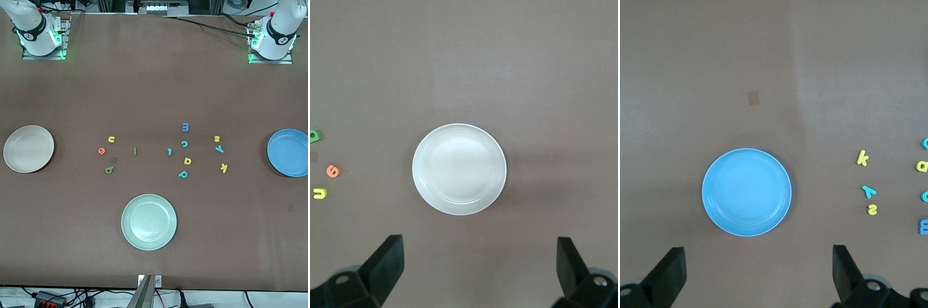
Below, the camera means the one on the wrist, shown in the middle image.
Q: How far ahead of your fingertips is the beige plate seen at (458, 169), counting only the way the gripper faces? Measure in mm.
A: ~404 millimetres
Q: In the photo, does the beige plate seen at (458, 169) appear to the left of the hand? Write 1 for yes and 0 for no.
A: 1
